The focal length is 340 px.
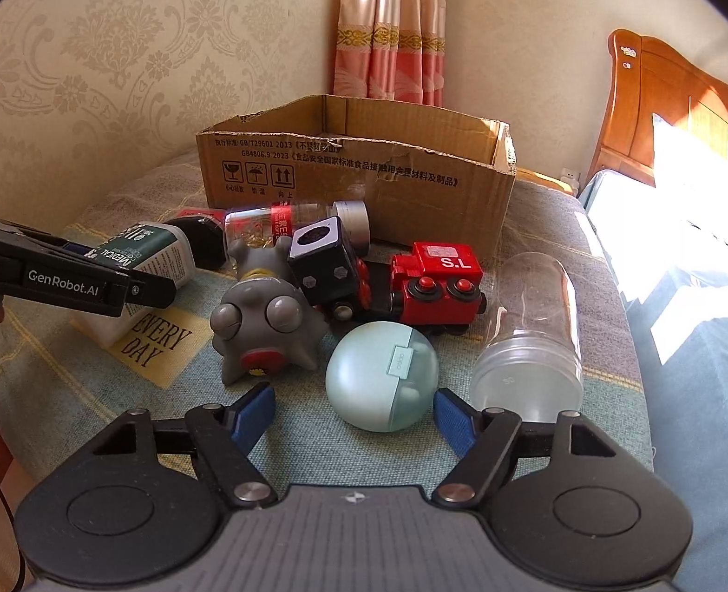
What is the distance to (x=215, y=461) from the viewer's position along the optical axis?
0.06 metres

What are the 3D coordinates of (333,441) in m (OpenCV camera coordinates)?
(-0.013, 0.064, 0.144)

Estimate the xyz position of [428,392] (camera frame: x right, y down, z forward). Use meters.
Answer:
(0.029, 0.042, 0.148)

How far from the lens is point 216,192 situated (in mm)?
278

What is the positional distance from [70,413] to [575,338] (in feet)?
0.87

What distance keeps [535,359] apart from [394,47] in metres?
0.94

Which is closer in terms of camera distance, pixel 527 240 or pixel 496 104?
pixel 527 240

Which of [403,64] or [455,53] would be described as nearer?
[403,64]

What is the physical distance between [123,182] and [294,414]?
41.0 cm

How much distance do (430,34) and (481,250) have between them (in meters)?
1.02

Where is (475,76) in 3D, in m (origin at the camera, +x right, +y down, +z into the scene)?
(0.451, -0.886, 1.138)

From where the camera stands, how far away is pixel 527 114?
45.82 inches

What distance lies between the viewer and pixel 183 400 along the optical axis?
0.15 m

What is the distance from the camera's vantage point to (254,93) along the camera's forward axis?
567mm

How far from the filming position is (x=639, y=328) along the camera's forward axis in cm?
58.7

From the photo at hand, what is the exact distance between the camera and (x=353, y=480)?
13.0cm

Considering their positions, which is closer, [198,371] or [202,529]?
[202,529]

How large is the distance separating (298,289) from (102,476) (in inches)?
5.15

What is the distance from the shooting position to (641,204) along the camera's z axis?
2.515 feet

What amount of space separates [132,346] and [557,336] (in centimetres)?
22.8

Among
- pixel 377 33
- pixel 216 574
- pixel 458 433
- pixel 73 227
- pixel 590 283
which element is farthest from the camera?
pixel 377 33

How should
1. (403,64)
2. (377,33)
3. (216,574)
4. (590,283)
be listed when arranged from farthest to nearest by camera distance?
1. (403,64)
2. (377,33)
3. (590,283)
4. (216,574)

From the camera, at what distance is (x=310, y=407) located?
0.517 ft
